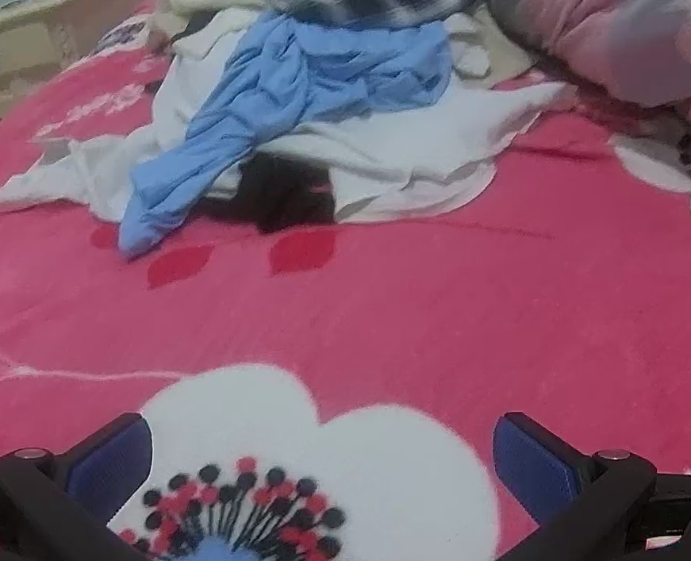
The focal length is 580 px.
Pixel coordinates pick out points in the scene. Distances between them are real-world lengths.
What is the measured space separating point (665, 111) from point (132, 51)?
0.71 m

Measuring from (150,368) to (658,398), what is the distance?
277 mm

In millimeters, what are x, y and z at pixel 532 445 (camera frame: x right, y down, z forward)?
(38, 33, 113)

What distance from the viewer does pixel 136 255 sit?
415mm

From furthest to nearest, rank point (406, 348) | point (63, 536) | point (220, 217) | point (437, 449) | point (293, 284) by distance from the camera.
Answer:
1. point (220, 217)
2. point (293, 284)
3. point (406, 348)
4. point (437, 449)
5. point (63, 536)

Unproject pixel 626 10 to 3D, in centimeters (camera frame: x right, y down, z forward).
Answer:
(21.4, -20.2, 37.9)

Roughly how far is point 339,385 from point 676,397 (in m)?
0.18

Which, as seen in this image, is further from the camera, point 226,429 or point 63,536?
point 226,429

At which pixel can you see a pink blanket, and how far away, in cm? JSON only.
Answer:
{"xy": [487, 282], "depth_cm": 34.8}

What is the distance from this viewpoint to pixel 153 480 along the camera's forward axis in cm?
27.0

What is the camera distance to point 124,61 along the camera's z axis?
75.2 cm

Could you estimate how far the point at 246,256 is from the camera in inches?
15.63

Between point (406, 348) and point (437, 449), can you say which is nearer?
point (437, 449)

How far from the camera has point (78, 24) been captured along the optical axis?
3.580ft

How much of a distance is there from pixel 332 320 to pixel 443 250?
8.9 cm

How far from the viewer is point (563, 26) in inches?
18.62

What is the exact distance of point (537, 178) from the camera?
0.43m

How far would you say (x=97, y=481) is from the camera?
98 mm
